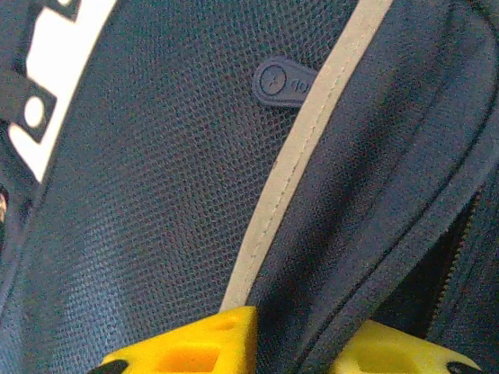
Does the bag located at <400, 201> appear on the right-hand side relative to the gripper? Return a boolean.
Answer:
true
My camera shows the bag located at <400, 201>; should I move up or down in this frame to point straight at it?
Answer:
up
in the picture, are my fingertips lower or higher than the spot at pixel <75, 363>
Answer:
higher
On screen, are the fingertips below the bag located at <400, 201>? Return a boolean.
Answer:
true
